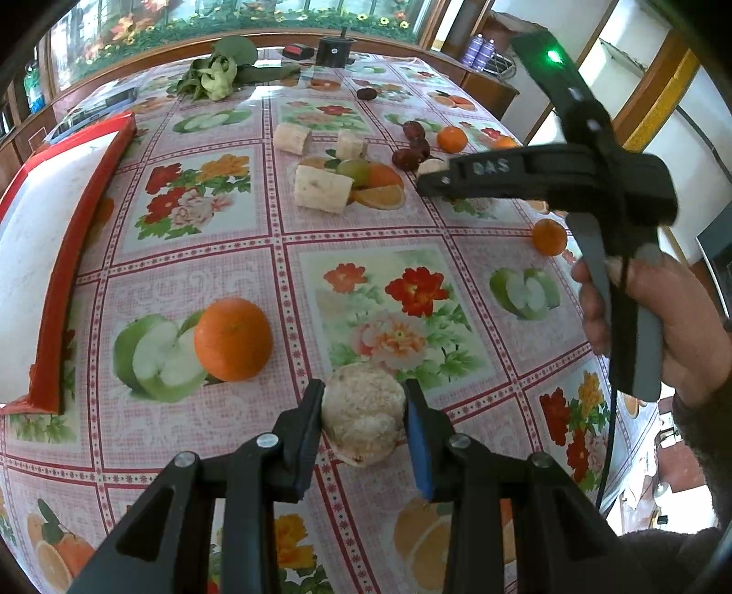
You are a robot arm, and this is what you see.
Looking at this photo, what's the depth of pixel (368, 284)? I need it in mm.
162

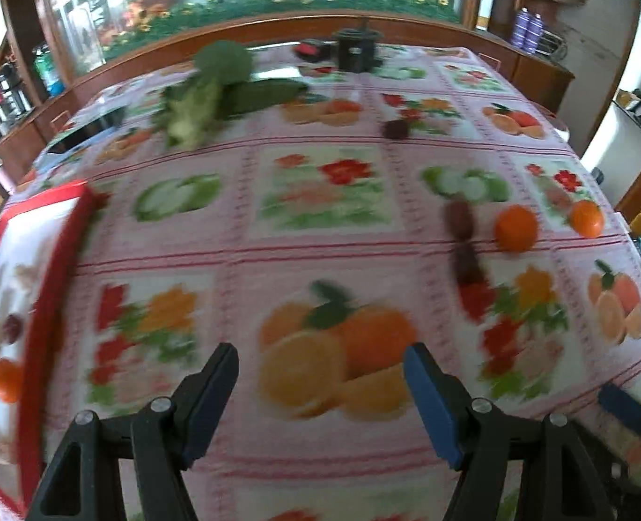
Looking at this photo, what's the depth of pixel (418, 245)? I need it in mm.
178

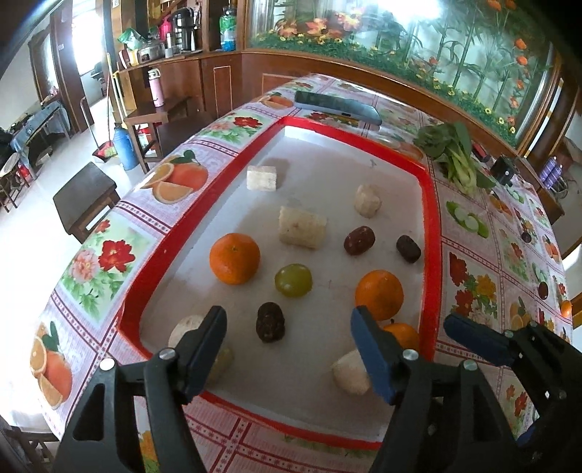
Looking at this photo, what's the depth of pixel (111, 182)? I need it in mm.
583

